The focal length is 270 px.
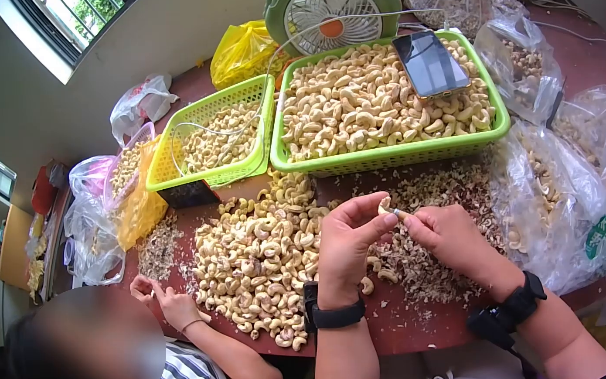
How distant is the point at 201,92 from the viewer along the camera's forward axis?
2.743 ft

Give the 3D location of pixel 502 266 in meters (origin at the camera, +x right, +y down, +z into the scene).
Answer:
(0.215, 0.084, 0.224)

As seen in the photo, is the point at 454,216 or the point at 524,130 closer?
the point at 454,216

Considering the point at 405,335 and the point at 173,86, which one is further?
the point at 173,86

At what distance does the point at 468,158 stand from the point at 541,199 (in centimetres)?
13.8

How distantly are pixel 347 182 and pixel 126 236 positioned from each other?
22.42 inches

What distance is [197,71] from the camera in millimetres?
944

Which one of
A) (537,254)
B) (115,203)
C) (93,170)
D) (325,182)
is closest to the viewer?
(537,254)

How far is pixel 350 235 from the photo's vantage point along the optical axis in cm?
27.8

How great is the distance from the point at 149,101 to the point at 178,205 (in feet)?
1.775

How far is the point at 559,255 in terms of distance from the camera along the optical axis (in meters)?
0.201

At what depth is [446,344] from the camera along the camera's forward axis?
0.889 ft

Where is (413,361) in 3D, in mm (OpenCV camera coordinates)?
(192, 314, 386)

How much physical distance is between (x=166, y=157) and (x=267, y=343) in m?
0.500

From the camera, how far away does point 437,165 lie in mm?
387

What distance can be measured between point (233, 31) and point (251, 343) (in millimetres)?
712

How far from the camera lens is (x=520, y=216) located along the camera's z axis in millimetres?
262

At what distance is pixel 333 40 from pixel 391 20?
0.394ft

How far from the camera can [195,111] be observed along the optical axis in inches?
25.28

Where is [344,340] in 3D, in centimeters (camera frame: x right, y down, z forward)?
(4.3, 17.3, 27.0)

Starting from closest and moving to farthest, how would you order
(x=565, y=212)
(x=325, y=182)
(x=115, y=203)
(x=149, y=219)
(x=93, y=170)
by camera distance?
(x=565, y=212), (x=325, y=182), (x=149, y=219), (x=115, y=203), (x=93, y=170)

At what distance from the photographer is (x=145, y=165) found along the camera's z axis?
0.600 m
